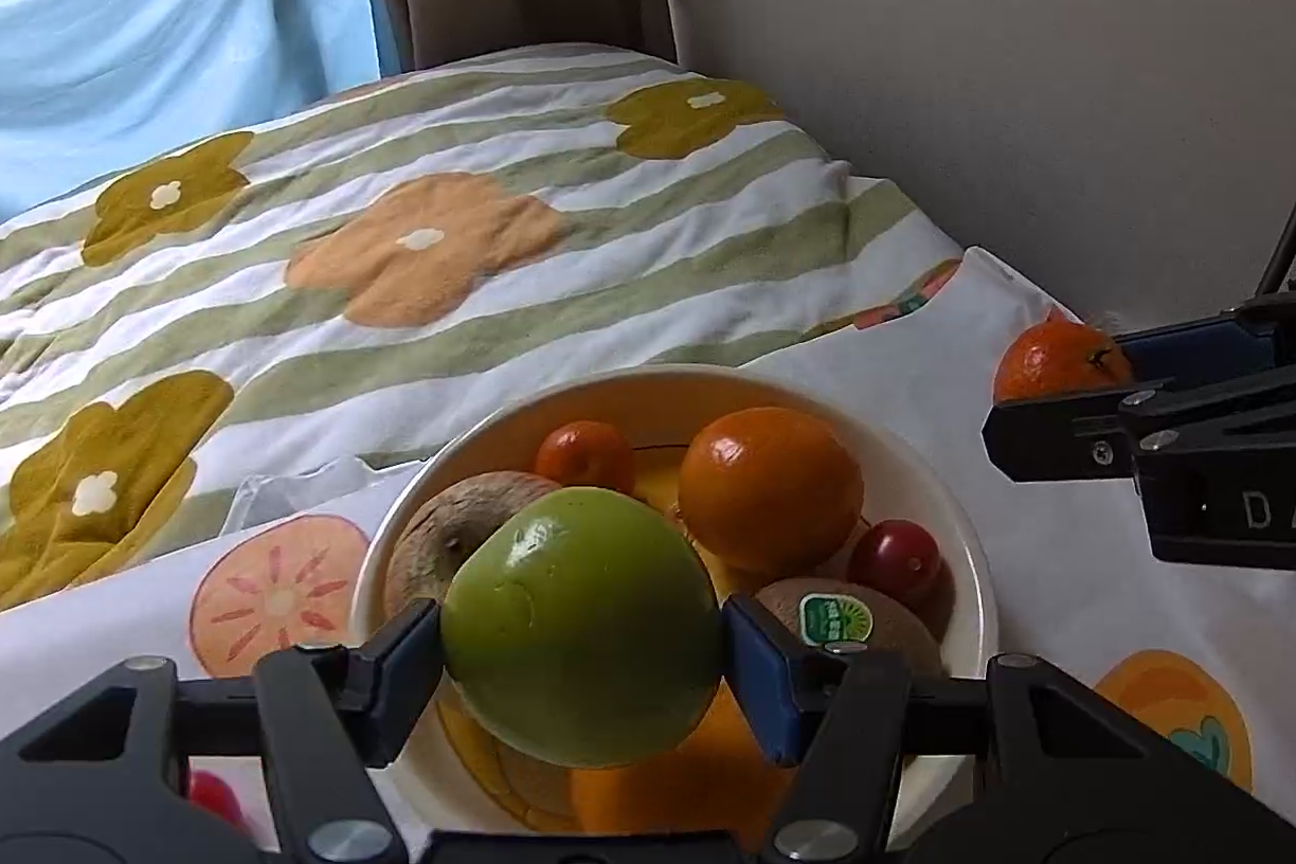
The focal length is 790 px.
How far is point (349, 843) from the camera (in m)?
0.06
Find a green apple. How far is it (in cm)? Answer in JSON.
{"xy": [581, 624], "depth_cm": 12.7}
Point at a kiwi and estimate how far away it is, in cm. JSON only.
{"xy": [881, 614], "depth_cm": 21.2}
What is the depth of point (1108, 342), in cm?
15.7
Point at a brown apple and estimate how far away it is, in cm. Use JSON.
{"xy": [449, 523], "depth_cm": 22.2}
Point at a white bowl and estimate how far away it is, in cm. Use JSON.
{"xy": [968, 539], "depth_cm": 23.6}
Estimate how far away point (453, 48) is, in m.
1.31
